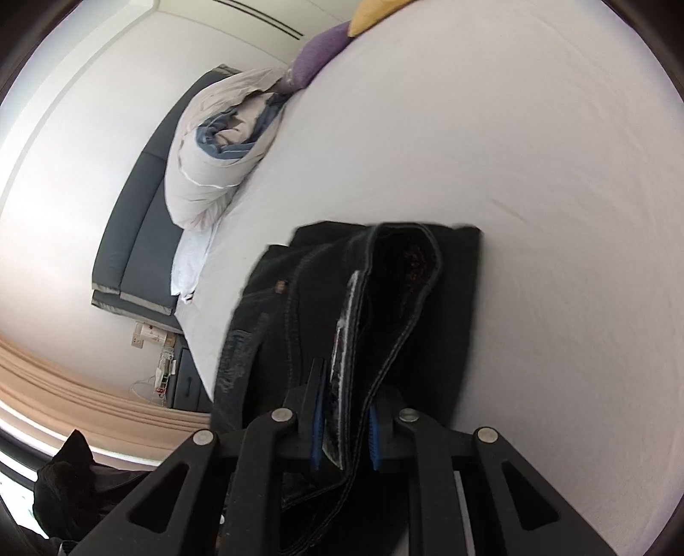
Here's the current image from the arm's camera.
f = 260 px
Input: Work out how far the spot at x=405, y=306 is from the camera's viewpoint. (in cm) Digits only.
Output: 11.8
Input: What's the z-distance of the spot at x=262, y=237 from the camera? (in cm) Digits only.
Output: 41.2
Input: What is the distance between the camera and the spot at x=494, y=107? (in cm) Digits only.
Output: 13.4
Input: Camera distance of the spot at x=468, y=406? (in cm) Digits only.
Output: 10.6
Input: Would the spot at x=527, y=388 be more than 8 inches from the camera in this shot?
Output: no
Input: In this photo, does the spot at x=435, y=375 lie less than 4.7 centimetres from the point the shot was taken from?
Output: no
